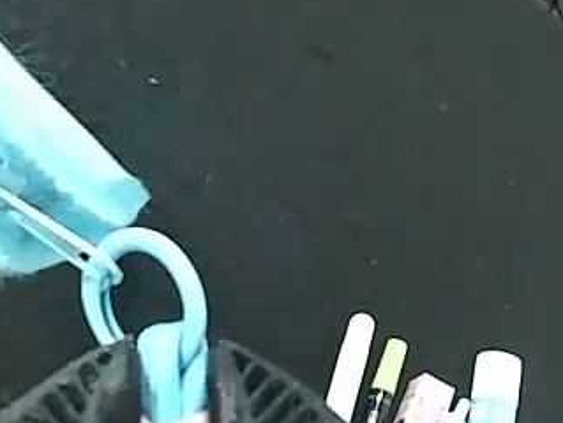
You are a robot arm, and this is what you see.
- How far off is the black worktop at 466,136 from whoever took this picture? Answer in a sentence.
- From the lens, the black worktop at 466,136 is about 416 mm away.
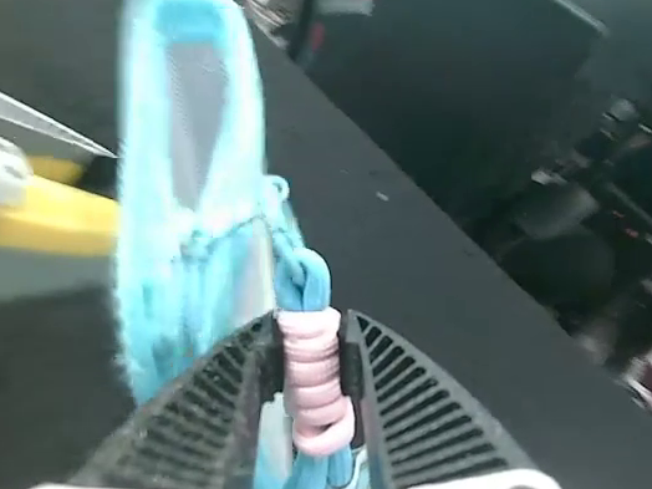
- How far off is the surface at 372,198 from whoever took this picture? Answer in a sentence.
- From the lens, the surface at 372,198 is about 466 mm away.
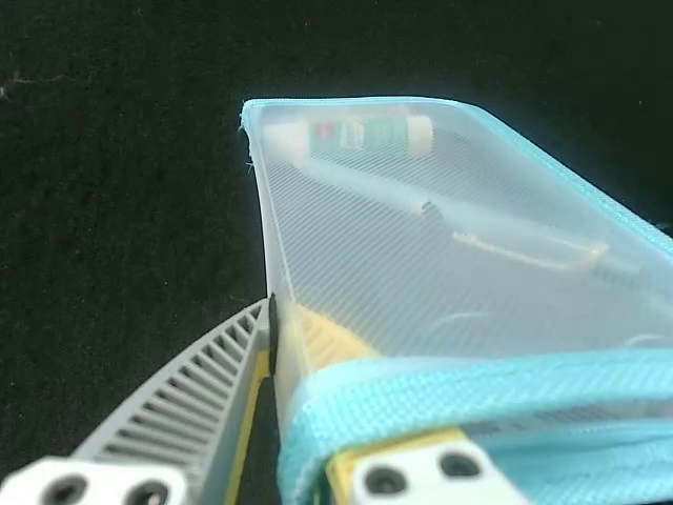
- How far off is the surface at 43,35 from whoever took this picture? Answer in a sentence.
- From the lens, the surface at 43,35 is about 293 mm away.
